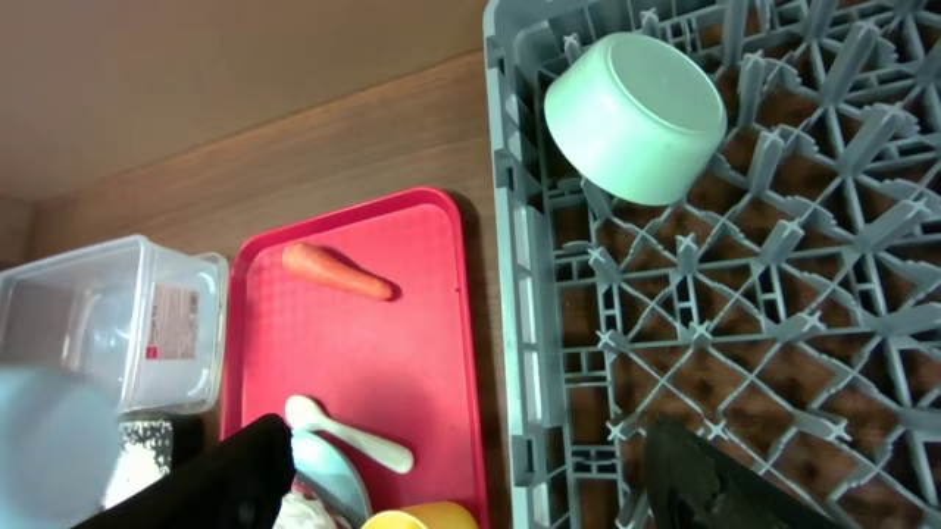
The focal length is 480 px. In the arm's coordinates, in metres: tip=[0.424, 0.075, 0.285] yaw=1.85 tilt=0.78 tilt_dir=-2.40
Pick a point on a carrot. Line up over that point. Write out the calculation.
Carrot: pixel (309, 262)
Spot straight below the gripper: (622, 400)
Error right in the picture ≈ -0.286 m
Error up in the picture ≈ 0.127 m
Picture right, in the arm's axes = (cos(yaw), sin(yaw)) = (cos(1.85), sin(1.85)) = (-0.276, 0.961)
Picture up, in the arm's axes = (-sin(yaw), cos(yaw)) = (-0.961, -0.276)
Move = error right * picture right + error up * picture up = -0.286 * (-0.276, 0.961) + 0.127 * (-0.961, -0.276) = (-0.043, -0.310) m
New position = tip + move = (0.424, 0.075) + (-0.043, -0.310) = (0.381, -0.235) m
Distance to move = sqrt((-0.043)^2 + (-0.310)^2) = 0.313 m
Already lined up (within 0.02 m)? 0.313 >= 0.02, so no
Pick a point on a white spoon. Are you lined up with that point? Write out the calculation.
White spoon: pixel (390, 454)
Spot straight below the gripper: (622, 400)
Error right in the picture ≈ -0.199 m
Error up in the picture ≈ -0.050 m
Picture right, in the arm's axes = (cos(yaw), sin(yaw)) = (cos(1.85), sin(1.85)) = (-0.276, 0.961)
Picture up, in the arm's axes = (-sin(yaw), cos(yaw)) = (-0.961, -0.276)
Move = error right * picture right + error up * picture up = -0.199 * (-0.276, 0.961) + (-0.050) * (-0.961, -0.276) = (0.103, -0.177) m
New position = tip + move = (0.424, 0.075) + (0.103, -0.177) = (0.527, -0.102) m
Distance to move = sqrt(0.103^2 + (-0.177)^2) = 0.205 m
Lined up (within 0.02 m)? 0.205 >= 0.02, so no
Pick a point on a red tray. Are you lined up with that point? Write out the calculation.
Red tray: pixel (371, 354)
Spot straight below the gripper: (622, 400)
Error right in the picture ≈ -0.230 m
Error up in the picture ≈ 0.038 m
Picture right, in the arm's axes = (cos(yaw), sin(yaw)) = (cos(1.85), sin(1.85)) = (-0.276, 0.961)
Picture up, in the arm's axes = (-sin(yaw), cos(yaw)) = (-0.961, -0.276)
Move = error right * picture right + error up * picture up = -0.230 * (-0.276, 0.961) + 0.038 * (-0.961, -0.276) = (0.027, -0.232) m
New position = tip + move = (0.424, 0.075) + (0.027, -0.232) = (0.451, -0.157) m
Distance to move = sqrt(0.027^2 + (-0.232)^2) = 0.234 m
Lined up (within 0.02 m)? 0.234 >= 0.02, so no
